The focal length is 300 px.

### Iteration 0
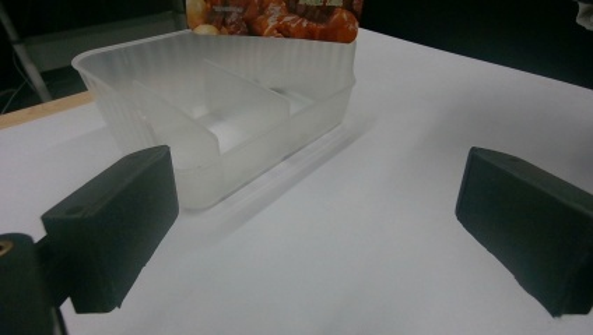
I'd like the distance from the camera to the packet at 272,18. About 29.3 cm
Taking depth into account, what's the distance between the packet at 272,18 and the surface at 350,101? About 15.6 cm
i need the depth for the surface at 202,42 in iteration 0 About 31.1 cm

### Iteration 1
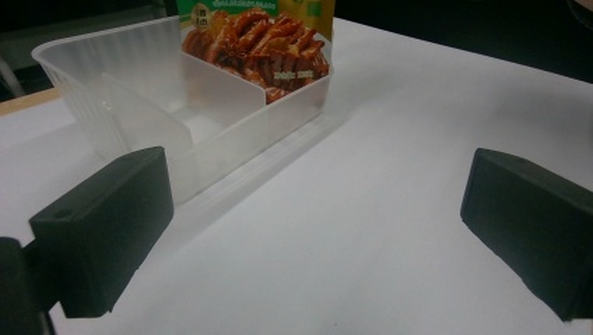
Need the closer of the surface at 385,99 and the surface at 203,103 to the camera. The surface at 203,103
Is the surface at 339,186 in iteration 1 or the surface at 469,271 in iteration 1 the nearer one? The surface at 469,271 in iteration 1
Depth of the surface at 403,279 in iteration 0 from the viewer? About 20.6 cm
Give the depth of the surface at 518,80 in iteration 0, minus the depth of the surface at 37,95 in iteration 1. 13.7 cm
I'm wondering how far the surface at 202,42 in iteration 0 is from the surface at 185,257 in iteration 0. About 21.8 cm
